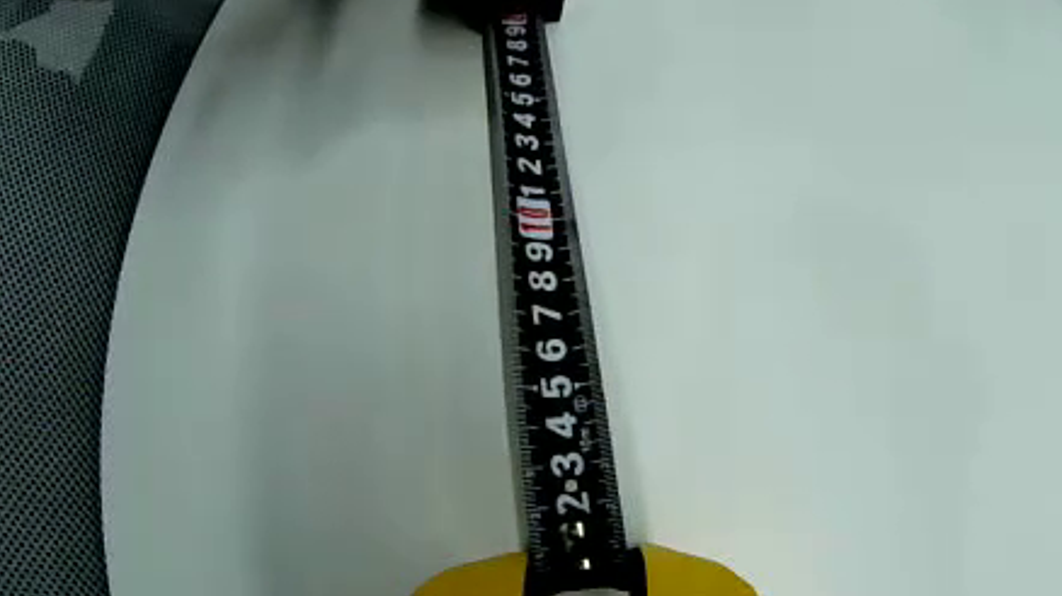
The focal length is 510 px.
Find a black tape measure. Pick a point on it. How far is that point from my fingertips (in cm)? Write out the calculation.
Where the fingertips would meet: at (599, 530), depth ≈ 12.5 cm
Black tape measure: at (575, 546), depth ≈ 10.5 cm
Forward = object depth − fingertip depth = 10.5 − 12.5 = -2.0 cm
Right of the fingertips ≈ -0.6 cm
Down from the fingertips ≈ -0.6 cm
Distance = √(forward² + right² + down²) = √((-2.0)² + (-0.6)² + (-0.6)²) = 2.2 cm
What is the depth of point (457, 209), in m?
0.16
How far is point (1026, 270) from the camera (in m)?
0.14
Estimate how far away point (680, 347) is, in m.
0.14
